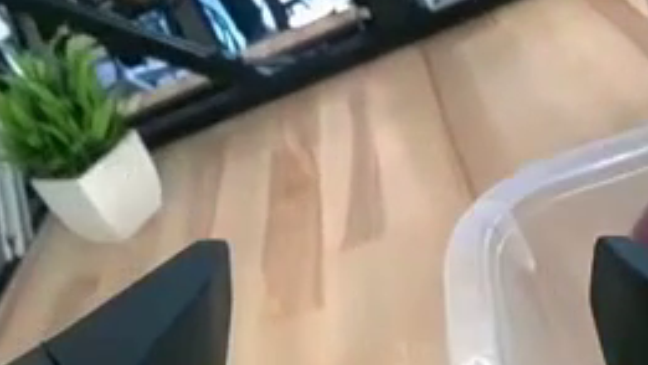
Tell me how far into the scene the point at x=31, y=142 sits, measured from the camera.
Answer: ~594 millimetres
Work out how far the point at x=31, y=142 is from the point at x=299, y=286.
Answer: ~242 millimetres
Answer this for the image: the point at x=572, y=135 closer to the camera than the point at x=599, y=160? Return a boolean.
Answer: false
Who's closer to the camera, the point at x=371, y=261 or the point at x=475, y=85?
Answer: the point at x=371, y=261
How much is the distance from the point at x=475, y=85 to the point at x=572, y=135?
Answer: ~126 millimetres
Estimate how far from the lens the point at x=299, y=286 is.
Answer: ~489 millimetres
